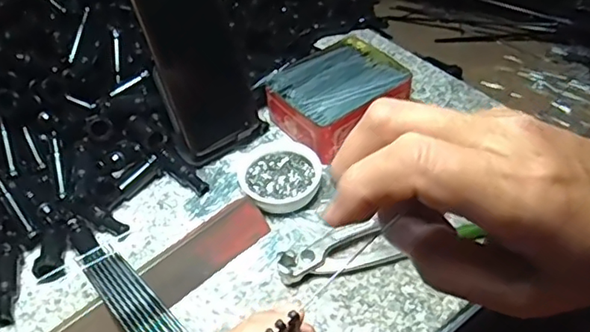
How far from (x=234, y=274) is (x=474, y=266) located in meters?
0.292

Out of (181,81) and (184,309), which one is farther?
(181,81)

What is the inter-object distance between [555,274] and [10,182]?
18.64 inches

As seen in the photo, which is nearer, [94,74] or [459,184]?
[459,184]

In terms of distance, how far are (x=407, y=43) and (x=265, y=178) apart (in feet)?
1.024

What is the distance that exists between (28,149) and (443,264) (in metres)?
0.460

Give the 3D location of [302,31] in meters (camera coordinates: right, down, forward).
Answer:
(0.009, -0.159, 0.672)

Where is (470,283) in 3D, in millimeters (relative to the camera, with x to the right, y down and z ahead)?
(63, 42, 205)

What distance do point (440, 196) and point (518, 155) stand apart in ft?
0.096

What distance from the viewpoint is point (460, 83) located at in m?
0.619

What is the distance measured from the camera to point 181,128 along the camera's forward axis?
53.5cm

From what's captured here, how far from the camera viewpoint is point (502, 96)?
64.2 centimetres

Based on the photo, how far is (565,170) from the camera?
18.4 cm

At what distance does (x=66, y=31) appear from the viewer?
1.977 feet

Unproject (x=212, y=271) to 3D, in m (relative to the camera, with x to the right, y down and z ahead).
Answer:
(-0.068, 0.086, 0.470)

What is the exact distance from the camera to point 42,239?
48.9 centimetres

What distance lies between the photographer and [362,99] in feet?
1.805

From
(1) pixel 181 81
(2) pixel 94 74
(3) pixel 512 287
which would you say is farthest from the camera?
(2) pixel 94 74

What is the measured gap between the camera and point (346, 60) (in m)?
0.604

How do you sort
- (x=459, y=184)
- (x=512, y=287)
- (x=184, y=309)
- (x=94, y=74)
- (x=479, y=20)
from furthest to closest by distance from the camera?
(x=479, y=20) → (x=94, y=74) → (x=184, y=309) → (x=512, y=287) → (x=459, y=184)

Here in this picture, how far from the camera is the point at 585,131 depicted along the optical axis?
0.598 metres

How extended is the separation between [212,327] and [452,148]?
30.5 centimetres
